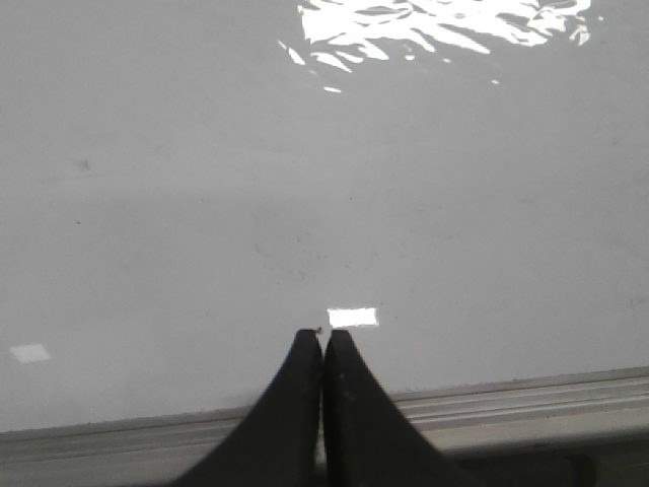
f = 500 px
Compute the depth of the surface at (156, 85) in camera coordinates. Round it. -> Looking through the camera, the surface at (156, 85) is about 17 cm away.
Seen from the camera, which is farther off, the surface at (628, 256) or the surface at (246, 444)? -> Of the surface at (628, 256) and the surface at (246, 444), the one sitting further away is the surface at (628, 256).
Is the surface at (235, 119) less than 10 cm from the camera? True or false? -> false
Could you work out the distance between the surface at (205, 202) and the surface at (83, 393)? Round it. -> From the surface at (205, 202) to the surface at (83, 393) it is 7 cm.
